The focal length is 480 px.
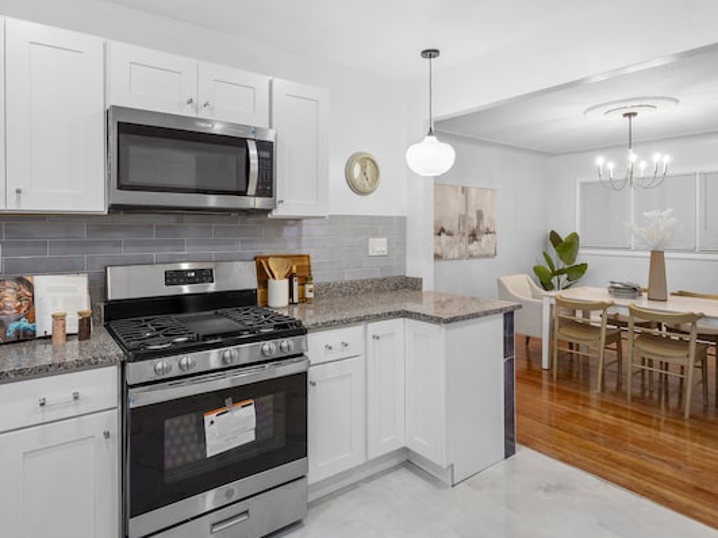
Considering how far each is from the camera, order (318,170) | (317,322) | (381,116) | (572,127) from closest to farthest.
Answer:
(317,322) → (318,170) → (381,116) → (572,127)

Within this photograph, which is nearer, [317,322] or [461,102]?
[317,322]

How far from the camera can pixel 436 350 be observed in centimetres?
247

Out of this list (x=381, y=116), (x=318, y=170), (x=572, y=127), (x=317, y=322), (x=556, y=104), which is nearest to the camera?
(x=317, y=322)

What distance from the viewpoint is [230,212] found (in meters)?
2.59

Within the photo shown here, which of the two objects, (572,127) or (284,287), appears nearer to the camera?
(284,287)

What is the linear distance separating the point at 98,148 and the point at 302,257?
1.28 metres

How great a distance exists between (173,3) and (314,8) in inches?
27.5

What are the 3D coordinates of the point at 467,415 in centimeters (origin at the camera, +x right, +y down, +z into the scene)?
(58, 79, 257)

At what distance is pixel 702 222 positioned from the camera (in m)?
5.61

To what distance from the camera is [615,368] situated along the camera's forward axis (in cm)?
464

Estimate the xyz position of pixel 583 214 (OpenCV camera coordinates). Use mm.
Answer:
(3184, -779, 6721)

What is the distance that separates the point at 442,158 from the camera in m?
2.76

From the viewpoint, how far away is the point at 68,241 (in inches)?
87.2

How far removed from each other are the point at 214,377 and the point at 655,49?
2460mm

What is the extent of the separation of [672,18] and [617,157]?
15.1 ft

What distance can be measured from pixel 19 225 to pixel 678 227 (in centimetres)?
471

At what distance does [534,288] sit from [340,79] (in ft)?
11.7

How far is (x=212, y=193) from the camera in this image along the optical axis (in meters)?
2.27

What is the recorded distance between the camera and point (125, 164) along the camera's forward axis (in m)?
2.03

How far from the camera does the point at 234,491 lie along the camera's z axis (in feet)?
6.43

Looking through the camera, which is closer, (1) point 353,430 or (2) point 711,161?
(1) point 353,430

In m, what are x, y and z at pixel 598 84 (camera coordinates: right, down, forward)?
(1.91, -1.47, 3.76)
